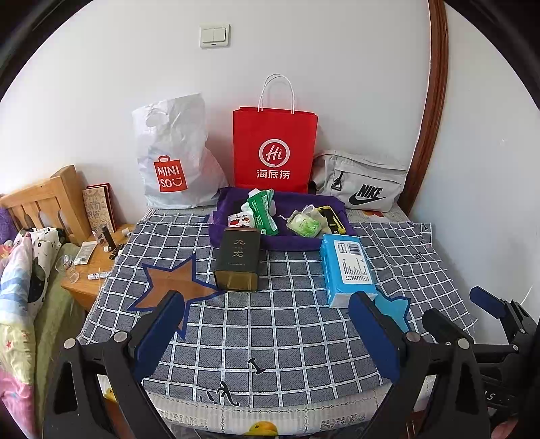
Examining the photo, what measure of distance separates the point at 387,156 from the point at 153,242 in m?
0.856

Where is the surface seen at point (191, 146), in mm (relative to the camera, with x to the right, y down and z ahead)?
(-180, -213, 443)

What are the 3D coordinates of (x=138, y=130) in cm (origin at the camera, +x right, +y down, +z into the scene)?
(-33.1, -26.9, 41.4)

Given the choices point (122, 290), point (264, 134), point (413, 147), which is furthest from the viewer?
point (413, 147)

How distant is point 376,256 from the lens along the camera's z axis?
48.0 cm

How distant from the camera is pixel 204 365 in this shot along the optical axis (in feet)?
0.889

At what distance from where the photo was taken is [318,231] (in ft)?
1.630

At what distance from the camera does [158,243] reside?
0.468 metres

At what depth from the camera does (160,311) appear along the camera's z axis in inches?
3.42

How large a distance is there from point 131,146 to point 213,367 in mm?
741

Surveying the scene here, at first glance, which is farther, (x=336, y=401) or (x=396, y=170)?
(x=396, y=170)

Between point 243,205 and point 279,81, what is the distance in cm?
40.4

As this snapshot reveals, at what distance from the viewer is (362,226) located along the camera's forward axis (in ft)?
1.882

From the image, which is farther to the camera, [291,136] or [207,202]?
[207,202]

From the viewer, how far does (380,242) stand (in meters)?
0.529

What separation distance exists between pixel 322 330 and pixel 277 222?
31.1cm

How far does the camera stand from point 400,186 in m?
0.610
